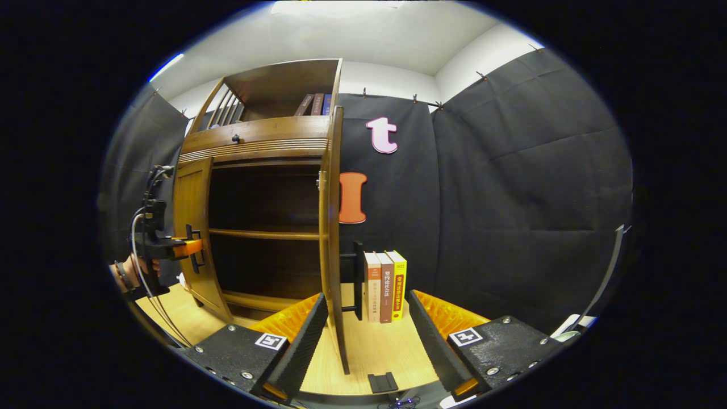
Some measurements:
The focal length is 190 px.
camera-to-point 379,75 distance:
1698 mm
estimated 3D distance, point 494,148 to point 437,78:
2029 mm
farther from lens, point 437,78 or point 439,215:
point 437,78
